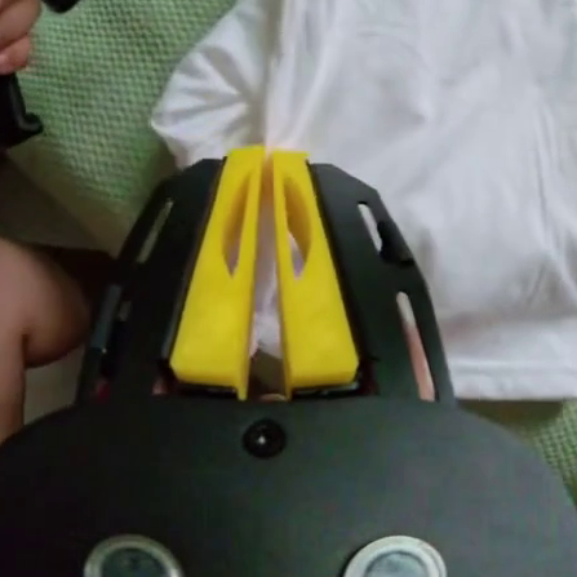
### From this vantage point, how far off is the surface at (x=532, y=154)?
About 20.2 cm.

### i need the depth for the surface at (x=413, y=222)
About 19.6 cm.

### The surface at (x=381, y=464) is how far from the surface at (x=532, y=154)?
About 23.9 cm.

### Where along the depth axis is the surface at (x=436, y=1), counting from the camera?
About 18.7 cm.

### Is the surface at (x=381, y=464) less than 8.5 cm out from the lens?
Yes.

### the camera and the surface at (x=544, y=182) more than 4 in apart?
Yes.

